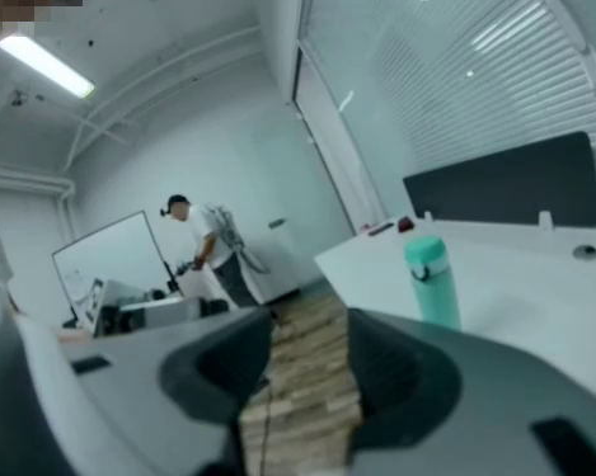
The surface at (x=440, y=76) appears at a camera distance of 1.4 feet.
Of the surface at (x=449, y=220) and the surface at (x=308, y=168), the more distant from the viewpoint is the surface at (x=308, y=168).
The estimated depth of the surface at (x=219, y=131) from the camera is 7.4 feet.
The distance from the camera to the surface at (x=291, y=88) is 5.9 feet.
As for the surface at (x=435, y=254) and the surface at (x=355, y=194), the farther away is the surface at (x=355, y=194).
